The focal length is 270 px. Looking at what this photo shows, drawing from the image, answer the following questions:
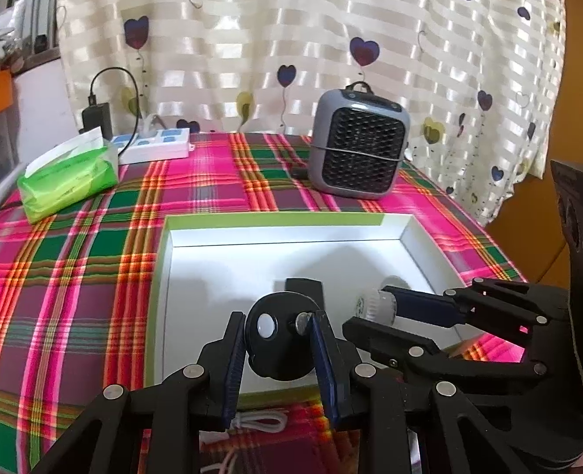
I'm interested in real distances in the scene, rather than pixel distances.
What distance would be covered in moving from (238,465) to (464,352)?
195 mm

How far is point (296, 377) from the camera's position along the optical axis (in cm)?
10.8

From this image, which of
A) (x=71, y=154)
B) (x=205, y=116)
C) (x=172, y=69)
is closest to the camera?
(x=71, y=154)

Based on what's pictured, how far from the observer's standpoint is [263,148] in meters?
0.433

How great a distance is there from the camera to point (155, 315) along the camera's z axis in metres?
0.145

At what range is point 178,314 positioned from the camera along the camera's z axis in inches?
6.77

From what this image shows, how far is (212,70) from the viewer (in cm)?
39.0

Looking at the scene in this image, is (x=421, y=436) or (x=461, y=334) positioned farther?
(x=461, y=334)

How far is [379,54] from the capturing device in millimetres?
438

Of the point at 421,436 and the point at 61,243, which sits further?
the point at 61,243

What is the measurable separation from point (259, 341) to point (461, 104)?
0.765 metres

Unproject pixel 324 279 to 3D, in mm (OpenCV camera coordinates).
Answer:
(28, 35, 222)

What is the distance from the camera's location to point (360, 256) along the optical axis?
25.2cm

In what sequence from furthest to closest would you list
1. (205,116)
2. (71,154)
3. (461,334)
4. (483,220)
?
(483,220), (205,116), (71,154), (461,334)

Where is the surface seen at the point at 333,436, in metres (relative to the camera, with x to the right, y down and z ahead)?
(0.027, 0.116, 0.126)

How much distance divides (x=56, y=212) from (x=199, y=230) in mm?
203

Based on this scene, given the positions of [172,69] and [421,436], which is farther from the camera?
[172,69]

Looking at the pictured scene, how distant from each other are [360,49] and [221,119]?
31.8cm

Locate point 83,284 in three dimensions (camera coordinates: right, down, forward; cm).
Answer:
(-17.1, 3.7, 17.2)

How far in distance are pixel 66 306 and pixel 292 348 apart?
0.183 metres

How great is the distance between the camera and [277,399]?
12.3 cm

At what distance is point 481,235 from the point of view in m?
0.340

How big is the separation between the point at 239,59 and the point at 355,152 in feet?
0.961
